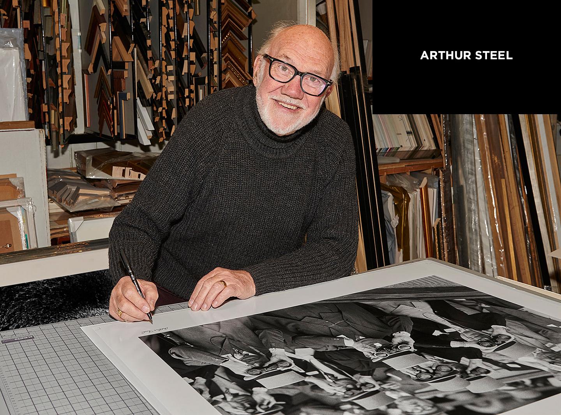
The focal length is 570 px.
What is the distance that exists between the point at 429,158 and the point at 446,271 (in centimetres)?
181

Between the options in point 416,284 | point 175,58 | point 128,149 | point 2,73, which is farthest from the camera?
point 128,149

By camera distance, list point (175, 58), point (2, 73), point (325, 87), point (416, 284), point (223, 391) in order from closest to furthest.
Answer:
point (223, 391)
point (416, 284)
point (325, 87)
point (2, 73)
point (175, 58)

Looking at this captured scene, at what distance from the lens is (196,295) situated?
1.11 m

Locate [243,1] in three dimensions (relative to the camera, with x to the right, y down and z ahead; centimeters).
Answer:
(-17, -93, 257)

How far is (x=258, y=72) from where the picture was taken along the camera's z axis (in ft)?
5.10

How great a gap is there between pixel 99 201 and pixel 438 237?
1791mm

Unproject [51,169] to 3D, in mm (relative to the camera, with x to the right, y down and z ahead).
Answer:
(-1059, -174, 2625)

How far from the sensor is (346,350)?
91 cm

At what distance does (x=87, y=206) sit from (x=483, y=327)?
176 centimetres

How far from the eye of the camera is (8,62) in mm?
2074

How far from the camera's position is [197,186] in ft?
5.06

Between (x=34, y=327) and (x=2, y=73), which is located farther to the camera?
(x=2, y=73)

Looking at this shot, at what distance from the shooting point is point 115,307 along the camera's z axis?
108cm

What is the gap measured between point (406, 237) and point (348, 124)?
0.73 metres

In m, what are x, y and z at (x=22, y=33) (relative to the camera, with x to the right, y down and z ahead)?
(-0.95, -0.64, 2.09)

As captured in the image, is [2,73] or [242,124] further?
[2,73]

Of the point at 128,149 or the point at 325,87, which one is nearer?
the point at 325,87

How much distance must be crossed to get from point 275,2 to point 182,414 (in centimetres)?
226

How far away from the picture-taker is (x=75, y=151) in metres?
2.68

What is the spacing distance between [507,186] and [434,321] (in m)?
2.04

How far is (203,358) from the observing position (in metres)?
0.88

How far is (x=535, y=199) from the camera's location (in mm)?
2809
